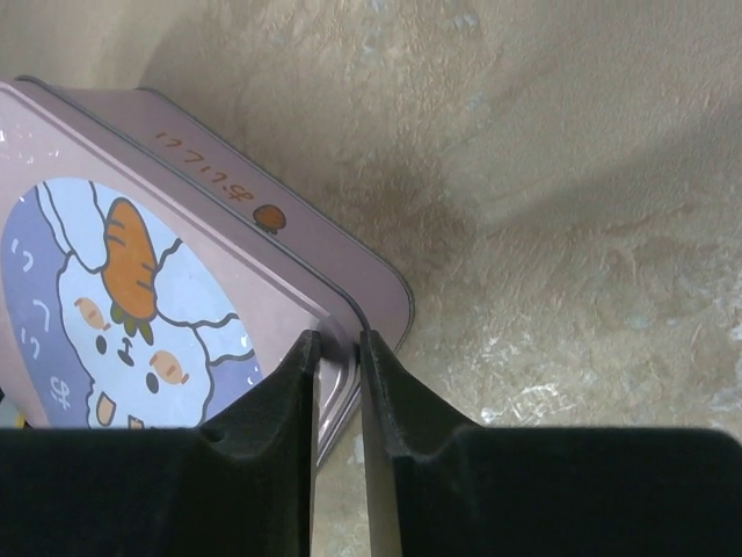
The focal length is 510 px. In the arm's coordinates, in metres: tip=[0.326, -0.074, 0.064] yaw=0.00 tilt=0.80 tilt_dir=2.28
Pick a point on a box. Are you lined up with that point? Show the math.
Box: pixel (168, 263)
Going straight down, the gripper lands at: (424, 288)
Offset right in the image ≈ -0.067 m
Offset up in the image ≈ 0.014 m
Image right, in the arm's axes = (cos(yaw), sin(yaw)) = (cos(0.00), sin(0.00)) = (1.000, 0.000)
Image up, in the arm's axes = (-sin(yaw), cos(yaw)) = (0.000, 1.000)
Move = offset right · image right + offset up · image up = -0.067 · (1.000, 0.000) + 0.014 · (0.000, 1.000) = (-0.067, 0.014) m
Goal = tip + move = (0.326, -0.074) + (-0.067, 0.014) = (0.259, -0.060) m
Length of the move = √((-0.067)² + 0.014²) = 0.068 m
Lined up (within 0.02 m)? 0.068 ≥ 0.02, so no
